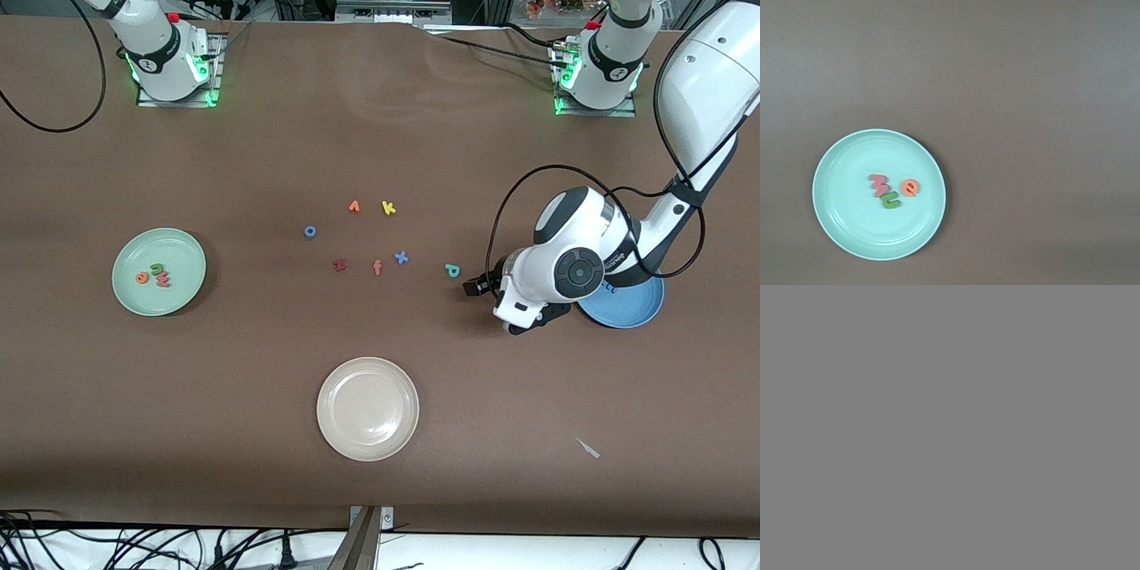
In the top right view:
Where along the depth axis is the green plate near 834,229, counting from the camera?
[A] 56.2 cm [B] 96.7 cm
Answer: [A]
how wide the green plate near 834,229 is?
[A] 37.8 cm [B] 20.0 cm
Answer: [B]
